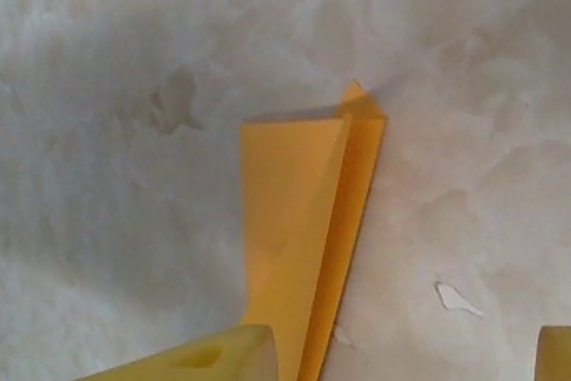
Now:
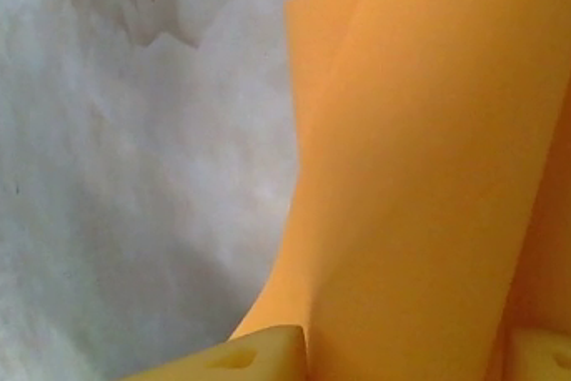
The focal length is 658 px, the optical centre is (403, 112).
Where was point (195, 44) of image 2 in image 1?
[201, 127]
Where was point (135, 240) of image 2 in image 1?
[164, 262]
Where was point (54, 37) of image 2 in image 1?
[104, 141]
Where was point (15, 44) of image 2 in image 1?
[71, 152]
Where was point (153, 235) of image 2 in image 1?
[177, 254]
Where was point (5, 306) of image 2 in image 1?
[53, 360]
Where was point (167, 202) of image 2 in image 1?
[185, 229]
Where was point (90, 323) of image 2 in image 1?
[129, 339]
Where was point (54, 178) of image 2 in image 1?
[101, 240]
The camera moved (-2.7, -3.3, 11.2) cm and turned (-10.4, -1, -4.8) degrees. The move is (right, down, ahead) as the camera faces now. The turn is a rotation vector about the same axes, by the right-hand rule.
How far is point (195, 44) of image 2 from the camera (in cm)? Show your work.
Match in image 1: (201, 127)
Lens distortion: small
Corrected for the turn = (201, 127) rotated by (10.4, 1, 4.8) degrees = (215, -10)
Shift in y = -10 - 44 = -54 px
Pixels from centre = -10 - 112 = -122 px
Depth = (focal length · move down - pixels from centre · move ahead) / shift = (658 · (-3.3) - (-122) · 11.2) / (-54) = (-2171.4 - (-1366.4)) / (-54) = -805 / (-54) = 14.9 cm
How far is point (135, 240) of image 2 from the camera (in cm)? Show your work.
Match in image 1: (164, 262)
Lens distortion: small
Corrected for the turn = (164, 262) rotated by (10.4, 1, 4.8) degrees = (175, 120)
Shift in y = 120 - 240 = -120 px
Pixels from centre = 120 - 112 = 8 px
Depth = (focal length · move down - pixels from centre · move ahead) / shift = (658 · (-3.3) - 8 · 11.2) / (-120) = (-2171.4 - 89.6) / (-120) = -2261 / (-120) = 18.8 cm
